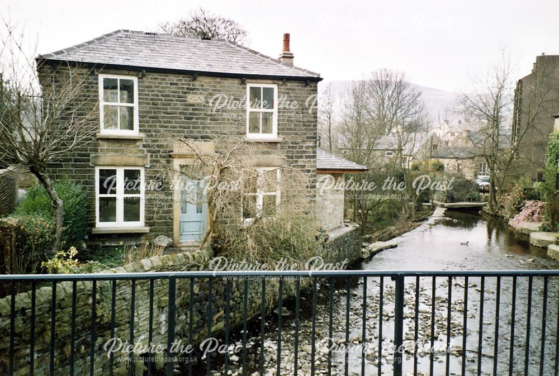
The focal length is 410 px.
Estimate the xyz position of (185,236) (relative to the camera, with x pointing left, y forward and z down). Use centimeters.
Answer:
(304, 1339, 157)

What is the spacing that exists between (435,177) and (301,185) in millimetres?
23560

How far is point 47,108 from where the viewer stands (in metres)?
9.75

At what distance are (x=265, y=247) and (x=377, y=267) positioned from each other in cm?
740

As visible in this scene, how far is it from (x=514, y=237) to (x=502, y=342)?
46.2 feet

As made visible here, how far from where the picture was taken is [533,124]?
31906mm

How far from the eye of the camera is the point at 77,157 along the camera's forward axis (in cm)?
1219

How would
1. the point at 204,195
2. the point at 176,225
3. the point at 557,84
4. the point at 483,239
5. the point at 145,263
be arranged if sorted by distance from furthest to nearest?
1. the point at 557,84
2. the point at 483,239
3. the point at 176,225
4. the point at 204,195
5. the point at 145,263

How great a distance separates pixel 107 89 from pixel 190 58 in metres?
2.80

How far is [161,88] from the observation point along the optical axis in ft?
42.2

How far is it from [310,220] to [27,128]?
8.03 meters

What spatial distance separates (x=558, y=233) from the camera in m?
18.4

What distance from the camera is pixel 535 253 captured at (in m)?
17.9

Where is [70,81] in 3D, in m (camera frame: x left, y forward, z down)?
(5.69, 11.26, -2.90)

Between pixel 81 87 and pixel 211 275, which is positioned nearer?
pixel 211 275

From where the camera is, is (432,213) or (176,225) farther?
(432,213)

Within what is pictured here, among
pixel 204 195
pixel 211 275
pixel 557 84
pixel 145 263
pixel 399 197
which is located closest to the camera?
pixel 211 275

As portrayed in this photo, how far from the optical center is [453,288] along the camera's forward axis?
43.5 feet

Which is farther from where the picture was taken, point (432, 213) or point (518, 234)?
point (432, 213)

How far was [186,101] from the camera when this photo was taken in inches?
516

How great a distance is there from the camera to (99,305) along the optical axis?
7.39m

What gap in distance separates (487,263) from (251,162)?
10.8 m

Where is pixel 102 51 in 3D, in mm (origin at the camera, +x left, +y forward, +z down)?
(5338, 12500, -4116)
